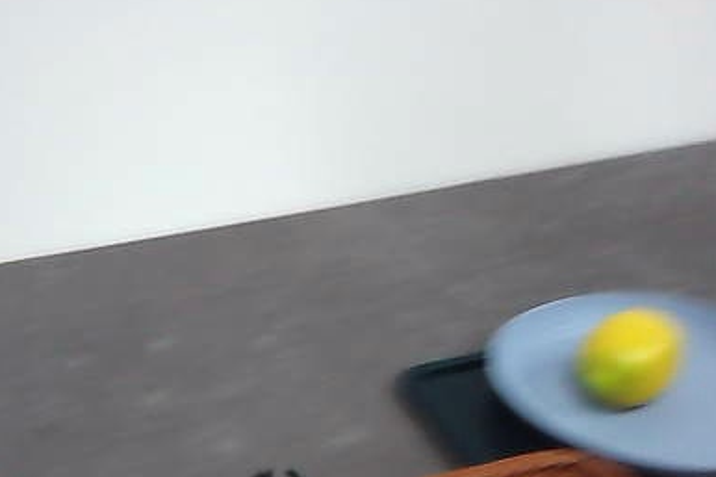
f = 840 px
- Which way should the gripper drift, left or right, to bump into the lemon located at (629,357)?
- Right
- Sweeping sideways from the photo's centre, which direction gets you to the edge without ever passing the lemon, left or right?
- Left
